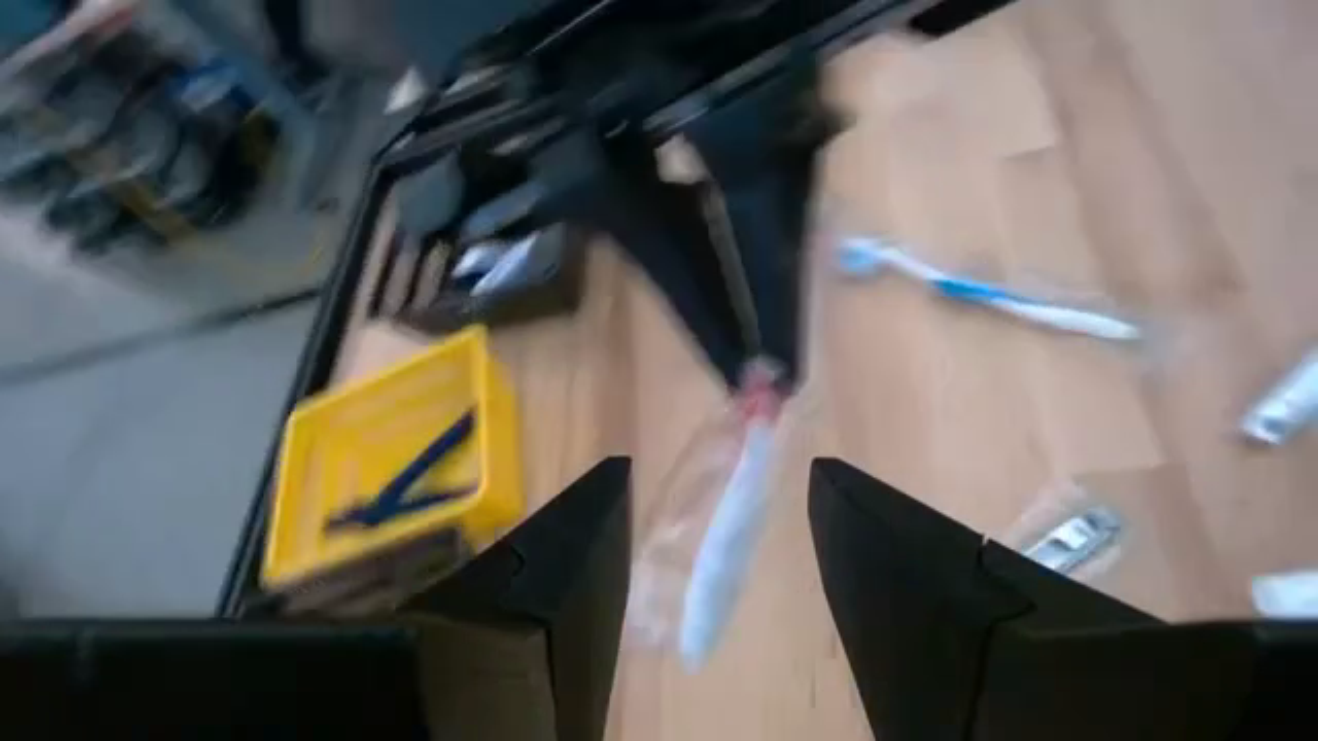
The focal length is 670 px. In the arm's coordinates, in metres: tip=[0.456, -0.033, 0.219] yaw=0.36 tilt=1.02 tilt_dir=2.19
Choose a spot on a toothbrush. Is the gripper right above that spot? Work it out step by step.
Toothbrush: pixel (868, 256)
Spot straight below the gripper: (893, 705)
Gap right in the picture ≈ 0.032 m (measured in the arm's xy plane; from this camera angle, the point appears left of the landing spot)
Gap up in the picture ≈ 0.220 m
Picture right, in the arm's axes = (cos(yaw), sin(yaw)) = (cos(0.36), sin(0.36)) = (0.936, 0.352)
Picture up, in the arm's axes = (-sin(yaw), cos(yaw)) = (-0.352, 0.936)
Move = gap right × picture right + gap up × picture up = 0.032 × (0.936, 0.352) + 0.220 × (-0.352, 0.936) = (-0.047, 0.217) m
Target = tip + move = (0.456, -0.033) + (-0.047, 0.217) = (0.409, 0.184) m
Distance to move = √((-0.047)² + 0.217²) = 0.222 m
Lined up (within 0.02 m)? 0.222 ≥ 0.02, so no
